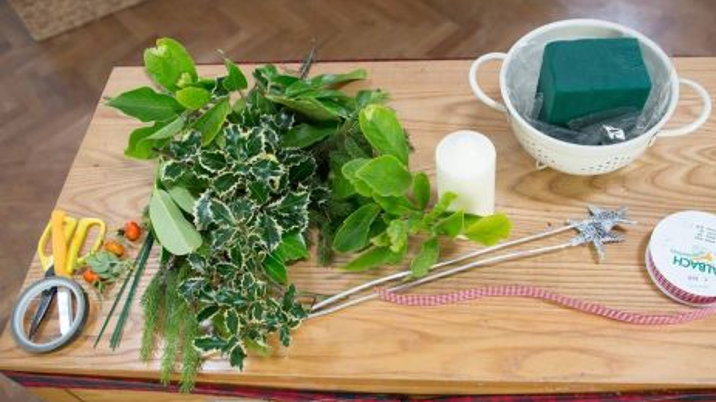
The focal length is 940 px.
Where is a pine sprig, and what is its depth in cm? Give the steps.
Pixel: (170, 325)
Edge pixels: (167, 384), (173, 271)
Apparent size = sqrt((173 - 167)**2 + (384 - 271)**2) = 113 px
Real size ~ 12.3 cm
Depth = focal length * real size / apparent size = 940 * 12.3 / 113 = 102.3 cm
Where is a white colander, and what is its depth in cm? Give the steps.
Pixel: (568, 152)
Edge pixels: (469, 81), (707, 118)
Apparent size = sqrt((707 - 469)**2 + (118 - 81)**2) = 241 px
Real size ~ 27.5 cm
Depth = focal length * real size / apparent size = 940 * 27.5 / 241 = 107.3 cm
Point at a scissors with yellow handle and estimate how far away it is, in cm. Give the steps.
Pixel: (64, 262)
Edge pixels: (31, 337), (75, 218)
Apparent size = sqrt((75 - 31)**2 + (337 - 218)**2) = 127 px
Real size ~ 15.1 cm
Depth = focal length * real size / apparent size = 940 * 15.1 / 127 = 111.8 cm
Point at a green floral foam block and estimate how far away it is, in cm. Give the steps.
Pixel: (591, 78)
Edge pixels: (537, 90), (644, 67)
Apparent size = sqrt((644 - 537)**2 + (90 - 67)**2) = 109 px
Real size ~ 11.9 cm
Depth = focal length * real size / apparent size = 940 * 11.9 / 109 = 102.6 cm
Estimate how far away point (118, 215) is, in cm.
114.2
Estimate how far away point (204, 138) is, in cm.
102.3
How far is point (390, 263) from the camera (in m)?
1.057
